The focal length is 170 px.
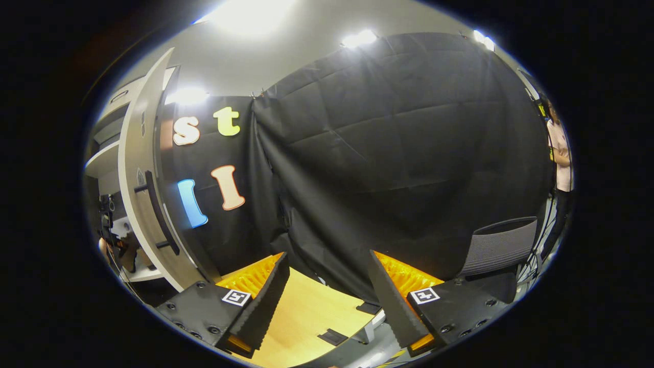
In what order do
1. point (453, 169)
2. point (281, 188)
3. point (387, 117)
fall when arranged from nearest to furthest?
point (453, 169) → point (387, 117) → point (281, 188)

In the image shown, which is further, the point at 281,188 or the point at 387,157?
the point at 281,188

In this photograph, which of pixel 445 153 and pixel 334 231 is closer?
pixel 445 153

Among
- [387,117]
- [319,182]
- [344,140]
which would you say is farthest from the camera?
[319,182]

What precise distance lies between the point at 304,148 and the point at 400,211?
550mm

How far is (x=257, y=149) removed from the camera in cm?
101.6

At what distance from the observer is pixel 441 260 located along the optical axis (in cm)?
48.7

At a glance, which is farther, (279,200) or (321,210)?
(279,200)

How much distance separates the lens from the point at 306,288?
0.470 meters

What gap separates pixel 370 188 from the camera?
2.059 feet

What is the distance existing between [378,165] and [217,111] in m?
1.098

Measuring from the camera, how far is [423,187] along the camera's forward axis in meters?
0.507

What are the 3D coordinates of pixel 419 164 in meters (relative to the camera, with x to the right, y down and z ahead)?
(0.325, -0.091, 0.501)

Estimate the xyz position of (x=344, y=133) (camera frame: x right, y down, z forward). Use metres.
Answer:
(0.072, -0.254, 0.648)

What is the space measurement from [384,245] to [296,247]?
1.891 feet

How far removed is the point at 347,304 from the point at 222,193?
0.877m

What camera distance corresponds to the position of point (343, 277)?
0.804 m

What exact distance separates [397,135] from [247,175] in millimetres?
902

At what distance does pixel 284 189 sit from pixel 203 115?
0.813 m

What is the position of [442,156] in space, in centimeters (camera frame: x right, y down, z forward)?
(39.9, -12.0, 45.4)

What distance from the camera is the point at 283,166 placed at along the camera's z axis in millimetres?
919

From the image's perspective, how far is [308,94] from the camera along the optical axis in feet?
2.406

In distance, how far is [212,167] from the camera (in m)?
0.782
